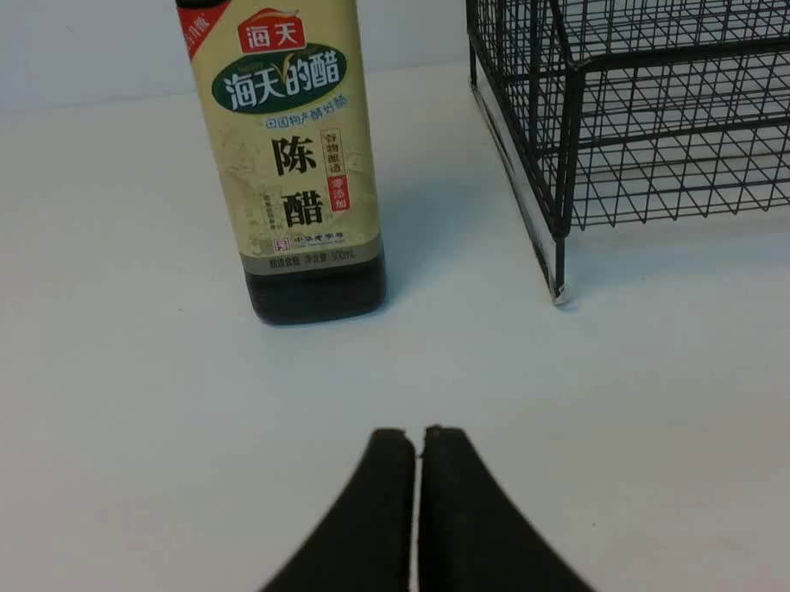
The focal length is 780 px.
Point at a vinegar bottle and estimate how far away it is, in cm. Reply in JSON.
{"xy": [265, 19], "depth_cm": 27.4}
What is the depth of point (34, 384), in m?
0.343
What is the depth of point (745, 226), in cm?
40.5
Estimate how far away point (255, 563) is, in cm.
26.9
